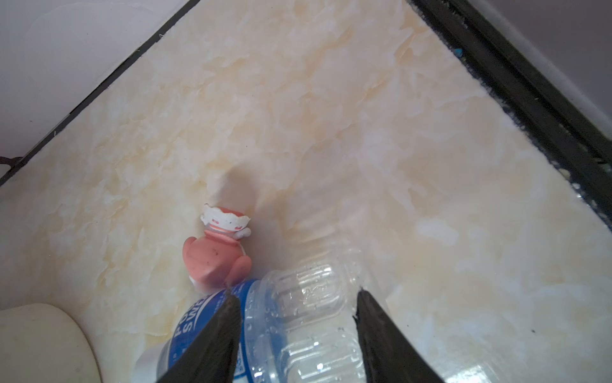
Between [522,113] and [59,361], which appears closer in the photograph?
[522,113]

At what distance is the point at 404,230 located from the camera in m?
0.15

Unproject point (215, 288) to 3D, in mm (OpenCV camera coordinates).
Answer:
(-60, 70, 155)

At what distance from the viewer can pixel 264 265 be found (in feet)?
0.57

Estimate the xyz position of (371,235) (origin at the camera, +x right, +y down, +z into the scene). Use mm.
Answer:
(53, 35, 156)

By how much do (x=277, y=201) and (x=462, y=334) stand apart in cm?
14.9

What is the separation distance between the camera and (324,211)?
167mm

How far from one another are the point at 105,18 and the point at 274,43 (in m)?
0.22

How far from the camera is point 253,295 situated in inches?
5.14

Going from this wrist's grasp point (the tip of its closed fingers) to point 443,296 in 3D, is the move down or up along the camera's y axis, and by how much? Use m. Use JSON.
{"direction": "down", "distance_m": 0.019}

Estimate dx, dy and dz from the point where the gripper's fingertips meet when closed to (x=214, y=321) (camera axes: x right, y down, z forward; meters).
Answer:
(-0.029, -0.008, -0.023)

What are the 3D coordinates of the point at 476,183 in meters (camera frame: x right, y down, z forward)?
(0.120, 0.000, 0.144)

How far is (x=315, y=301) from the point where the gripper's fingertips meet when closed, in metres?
0.07

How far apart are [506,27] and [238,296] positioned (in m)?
0.26

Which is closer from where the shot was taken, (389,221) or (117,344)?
(389,221)

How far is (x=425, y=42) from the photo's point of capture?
0.16 meters

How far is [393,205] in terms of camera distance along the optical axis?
155 millimetres

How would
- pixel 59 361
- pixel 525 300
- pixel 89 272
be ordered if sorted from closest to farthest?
1. pixel 525 300
2. pixel 59 361
3. pixel 89 272

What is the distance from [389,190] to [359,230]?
36 millimetres

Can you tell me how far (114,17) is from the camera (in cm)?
25.6

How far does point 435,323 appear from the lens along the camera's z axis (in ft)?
0.46

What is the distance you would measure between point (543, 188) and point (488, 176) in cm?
3.0

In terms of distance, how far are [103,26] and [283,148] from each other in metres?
0.28

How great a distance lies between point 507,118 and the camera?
0.14m

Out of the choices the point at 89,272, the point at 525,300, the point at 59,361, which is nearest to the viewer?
the point at 525,300

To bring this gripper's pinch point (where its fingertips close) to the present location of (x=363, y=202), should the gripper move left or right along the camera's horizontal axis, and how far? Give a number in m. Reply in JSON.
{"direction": "right", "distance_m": 0.048}

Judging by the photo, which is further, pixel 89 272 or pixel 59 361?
pixel 89 272
